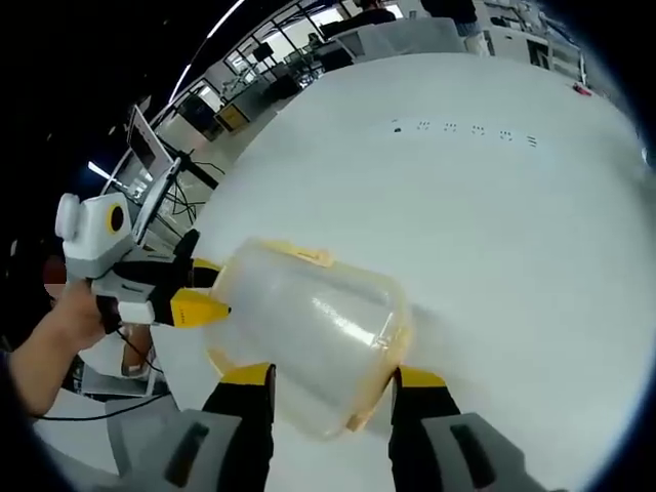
which farther pixel (172, 163) or pixel (402, 105): pixel (172, 163)
deeper of pixel (459, 302) and pixel (414, 373): pixel (459, 302)
pixel (164, 150) observed depth: 40 centimeters
